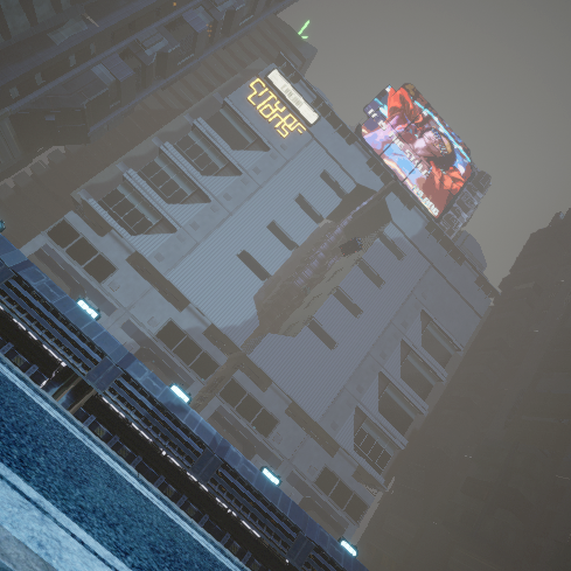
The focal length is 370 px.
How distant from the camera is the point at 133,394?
15.7m

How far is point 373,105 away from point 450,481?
56.8 meters

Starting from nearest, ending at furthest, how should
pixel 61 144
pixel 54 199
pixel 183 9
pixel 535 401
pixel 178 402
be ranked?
pixel 178 402 → pixel 61 144 → pixel 183 9 → pixel 535 401 → pixel 54 199

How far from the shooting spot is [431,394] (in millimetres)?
56751

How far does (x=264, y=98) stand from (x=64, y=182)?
3164 centimetres

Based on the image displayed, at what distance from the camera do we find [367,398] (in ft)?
161

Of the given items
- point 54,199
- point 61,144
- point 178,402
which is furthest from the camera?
point 54,199

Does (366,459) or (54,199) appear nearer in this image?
(366,459)

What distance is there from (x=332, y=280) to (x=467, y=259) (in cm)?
2248

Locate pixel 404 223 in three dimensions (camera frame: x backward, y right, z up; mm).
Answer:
(-58669, 17906, 9190)

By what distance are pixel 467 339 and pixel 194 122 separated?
49886mm

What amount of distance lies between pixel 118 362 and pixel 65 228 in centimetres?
3080

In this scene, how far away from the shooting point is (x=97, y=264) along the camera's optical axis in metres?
40.3

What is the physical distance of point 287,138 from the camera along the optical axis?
178 ft

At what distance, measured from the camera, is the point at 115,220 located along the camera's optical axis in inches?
1682

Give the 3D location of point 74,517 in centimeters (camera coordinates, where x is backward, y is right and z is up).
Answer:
(-279, -170, -187)

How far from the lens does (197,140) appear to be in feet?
162

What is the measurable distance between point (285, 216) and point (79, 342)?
1517 inches

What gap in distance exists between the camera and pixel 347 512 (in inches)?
1753

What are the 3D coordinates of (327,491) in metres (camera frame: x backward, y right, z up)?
(-44.22, 5.04, -25.05)

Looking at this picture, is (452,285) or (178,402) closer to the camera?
(178,402)

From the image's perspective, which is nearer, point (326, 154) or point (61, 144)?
point (61, 144)

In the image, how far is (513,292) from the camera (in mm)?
68247
